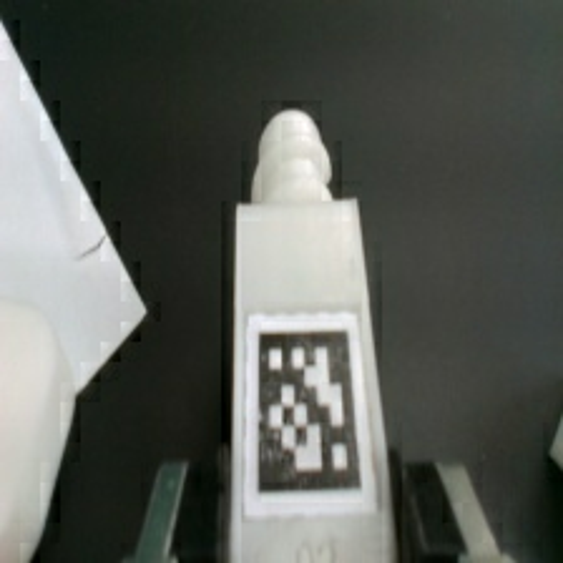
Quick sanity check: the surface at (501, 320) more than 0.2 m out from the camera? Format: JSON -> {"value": false}
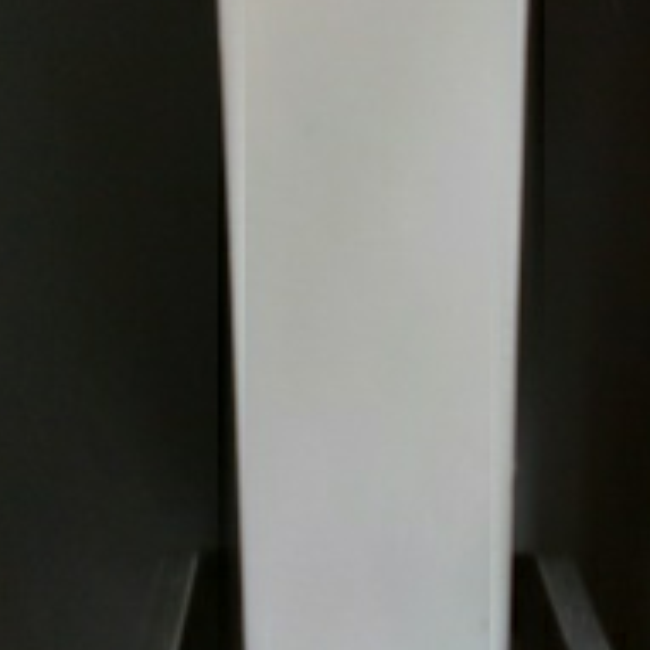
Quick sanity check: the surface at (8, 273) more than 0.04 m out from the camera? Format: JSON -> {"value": true}
